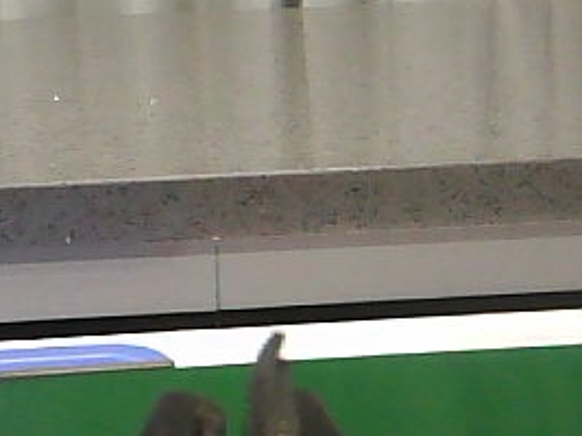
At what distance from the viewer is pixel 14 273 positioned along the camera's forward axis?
2.008 ft

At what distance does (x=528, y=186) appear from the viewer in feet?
2.04

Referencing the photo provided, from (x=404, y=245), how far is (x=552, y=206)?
8.8cm

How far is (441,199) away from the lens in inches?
24.38

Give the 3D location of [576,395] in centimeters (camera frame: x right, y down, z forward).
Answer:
(10.8, 6.7, 41.3)

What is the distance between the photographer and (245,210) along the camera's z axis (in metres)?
0.61

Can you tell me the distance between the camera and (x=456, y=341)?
0.61 meters

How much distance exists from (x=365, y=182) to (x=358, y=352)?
0.10 metres

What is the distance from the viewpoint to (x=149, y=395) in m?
0.42

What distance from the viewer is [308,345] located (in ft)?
2.00

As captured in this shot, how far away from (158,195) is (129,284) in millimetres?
60

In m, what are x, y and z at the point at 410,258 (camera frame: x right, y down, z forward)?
(0.070, 0.024, 0.633)

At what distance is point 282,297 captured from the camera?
636 millimetres

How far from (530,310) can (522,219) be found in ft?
0.20

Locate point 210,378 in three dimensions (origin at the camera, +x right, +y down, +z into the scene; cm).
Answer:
(-3.3, 6.5, 43.2)

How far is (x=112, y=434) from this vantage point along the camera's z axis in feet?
1.29
